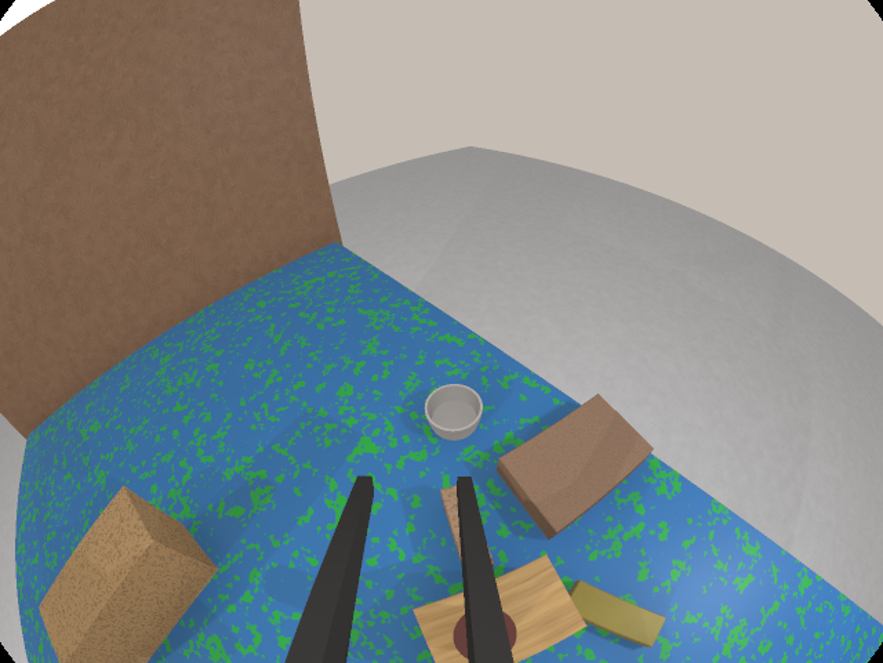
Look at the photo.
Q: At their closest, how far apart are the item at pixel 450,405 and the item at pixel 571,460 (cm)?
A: ~3.7 cm
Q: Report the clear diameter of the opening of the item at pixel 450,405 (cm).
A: ~4.5 cm
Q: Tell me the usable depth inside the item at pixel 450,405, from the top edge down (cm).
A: ~1.8 cm
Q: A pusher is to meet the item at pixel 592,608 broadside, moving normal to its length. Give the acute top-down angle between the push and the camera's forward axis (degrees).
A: ~38°
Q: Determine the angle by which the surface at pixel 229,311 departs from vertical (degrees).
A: ~90°
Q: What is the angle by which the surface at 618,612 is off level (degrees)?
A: ~0°
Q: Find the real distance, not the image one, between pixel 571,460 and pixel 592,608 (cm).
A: ~11.4 cm
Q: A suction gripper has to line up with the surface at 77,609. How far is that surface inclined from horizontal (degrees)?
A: ~0°
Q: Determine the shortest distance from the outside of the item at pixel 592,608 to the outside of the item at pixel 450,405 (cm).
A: ~14.8 cm
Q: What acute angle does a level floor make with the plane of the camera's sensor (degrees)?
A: ~48°
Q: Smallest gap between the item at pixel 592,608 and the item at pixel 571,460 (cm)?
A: ~3.9 cm
